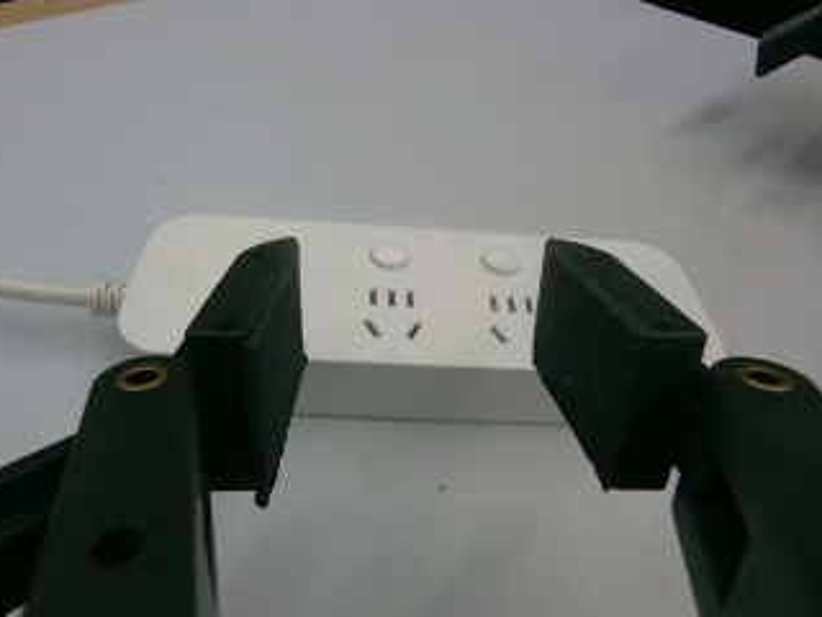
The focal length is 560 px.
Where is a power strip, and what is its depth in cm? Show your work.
Pixel: (417, 294)
Edge pixels: (337, 415), (349, 226)
Size in the image = √((349 − 337)² + (415 − 226)²) = 189 px
True size ≈ 7.2 cm
Depth = focal length × true size / size in the image = 560 × 7.2 / 189 = 21.3 cm
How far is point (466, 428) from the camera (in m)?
0.196
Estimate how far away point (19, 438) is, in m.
0.178
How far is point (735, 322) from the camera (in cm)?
24.4
